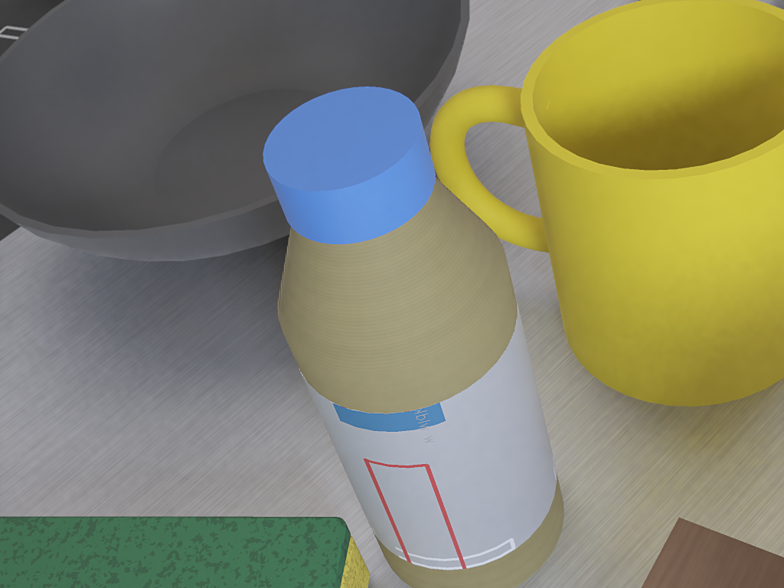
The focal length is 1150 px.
distance camera the bottle @ (412, 345)
A. 27 millimetres
B. 109 millimetres
C. 219 millimetres
D. 54 millimetres
-> C. 219 millimetres
How far apart are the mug @ (654, 239) and the bottle @ (412, 345) in real space, point to point?
A. 76 millimetres
B. 263 millimetres
C. 115 millimetres
D. 174 millimetres
-> A. 76 millimetres
I'd like to know the distance between the point at (600, 143) and the bowl @ (191, 111).
A. 398 millimetres
B. 193 millimetres
C. 823 millimetres
D. 1700 millimetres
-> B. 193 millimetres
How far away from the viewer does the bowl @ (191, 111) sit?
A. 455 millimetres
B. 770 millimetres
C. 269 millimetres
D. 159 millimetres
-> A. 455 millimetres
Give the depth of the mug @ (654, 239) relative to the camera.
A. 265 millimetres
B. 148 millimetres
-> A. 265 millimetres
From the point at (494, 394), how far is the point at (769, 275)?
A. 165 millimetres
B. 59 millimetres
C. 83 millimetres
D. 117 millimetres
-> C. 83 millimetres
